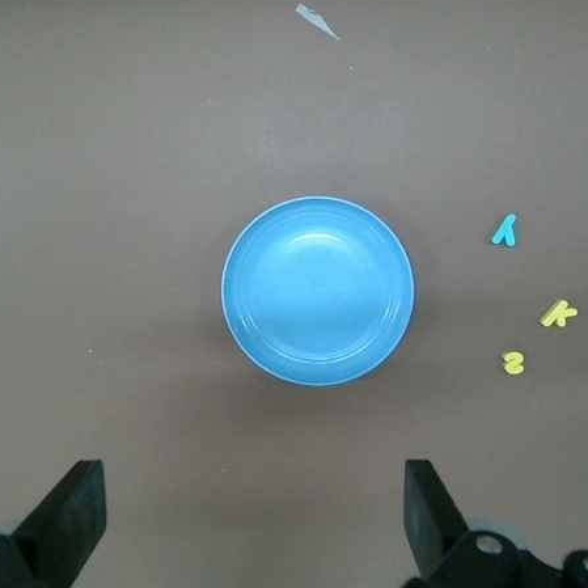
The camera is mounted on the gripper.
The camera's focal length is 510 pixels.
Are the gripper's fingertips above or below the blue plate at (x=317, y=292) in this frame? below
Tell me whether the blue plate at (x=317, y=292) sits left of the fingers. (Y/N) N
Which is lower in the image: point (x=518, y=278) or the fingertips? the fingertips
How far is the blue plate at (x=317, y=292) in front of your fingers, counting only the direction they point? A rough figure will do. around 38 cm
